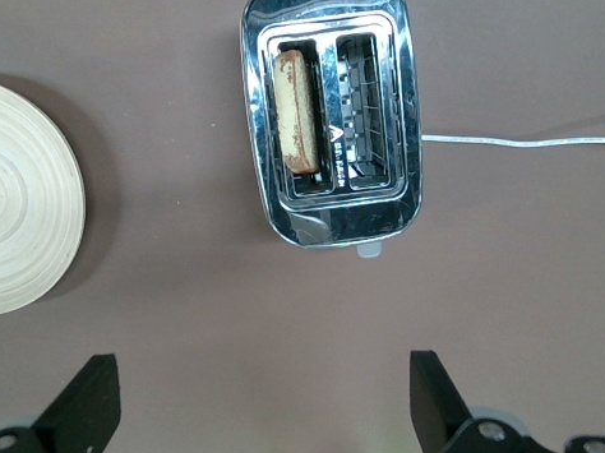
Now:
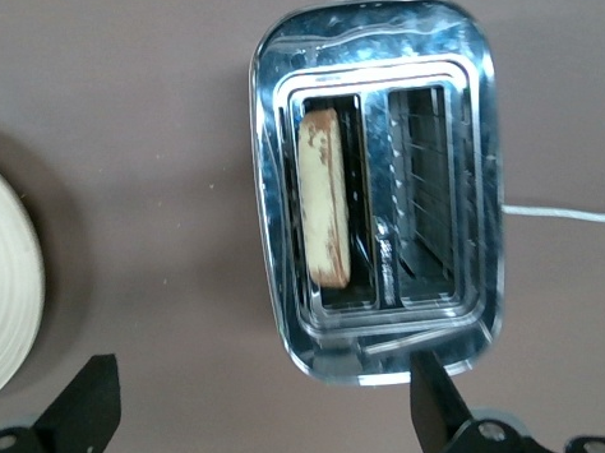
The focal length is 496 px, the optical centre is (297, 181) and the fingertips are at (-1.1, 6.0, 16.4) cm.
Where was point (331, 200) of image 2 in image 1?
[295, 105]
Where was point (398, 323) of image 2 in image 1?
[348, 200]
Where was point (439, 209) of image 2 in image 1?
[379, 124]
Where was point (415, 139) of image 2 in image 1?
[364, 78]
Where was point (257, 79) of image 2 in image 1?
[245, 31]
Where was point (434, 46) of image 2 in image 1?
[367, 4]
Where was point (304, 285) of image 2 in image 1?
[282, 176]
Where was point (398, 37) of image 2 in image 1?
out of view
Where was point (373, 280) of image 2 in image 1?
[330, 173]
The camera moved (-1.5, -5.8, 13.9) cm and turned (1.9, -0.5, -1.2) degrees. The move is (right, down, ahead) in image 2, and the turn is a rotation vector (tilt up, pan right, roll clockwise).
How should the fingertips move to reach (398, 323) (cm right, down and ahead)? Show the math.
In image 1: (348, 200)
Lens distortion: small
Corrected for the turn = (348, 200) rotated by (-1.9, 0.5, 1.2) degrees = (352, 218)
Shift in y = 218 - 323 = -105 px
Pixels from centre = 218 - 181 = 37 px
Depth = (focal length × move down - pixels from centre × move ahead) / shift = (496 × (-5.8) - 37 × 13.9) / (-105) = (-2876.8 - 514.3) / (-105) = -3391.1 / (-105) = 32.3 cm
Right of the camera = (x - centre x) × depth / focal length = (398 - 297) × 32.3 / 496 = 6.6 cm
Down from the camera = (y - centre y) × depth / focal length = (323 - 181) × 32.3 / 496 = 9.2 cm
From the fingertips = (right, down, depth) - fingertips = (6.6, 9.2, 32.3) - (-1.1, 6.0, 16.4) = (7.7, 3.2, 15.9) cm
Between the fingers? no
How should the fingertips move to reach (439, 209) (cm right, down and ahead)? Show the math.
In image 1: (379, 124)
Lens distortion: small
Corrected for the turn = (379, 124) rotated by (-1.9, 0.5, 1.2) degrees = (384, 142)
Shift in y = 142 - 209 = -67 px
Pixels from centre = 142 - 181 = -39 px
Depth = (focal length × move down - pixels from centre × move ahead) / shift = (496 × (-5.8) - (-39) × 13.9) / (-67) = (-2876.8 - (-542.1)) / (-67) = -2334.7 / (-67) = 34.8 cm
Right of the camera = (x - centre x) × depth / focal length = (439 - 297) × 34.8 / 496 = 10.0 cm
Down from the camera = (y - centre y) × depth / focal length = (209 - 181) × 34.8 / 496 = 2.0 cm
From the fingertips = (right, down, depth) - fingertips = (10.0, 2.0, 34.8) - (-1.1, 6.0, 16.4) = (11.1, -4.0, 18.4) cm
Between the fingers? no
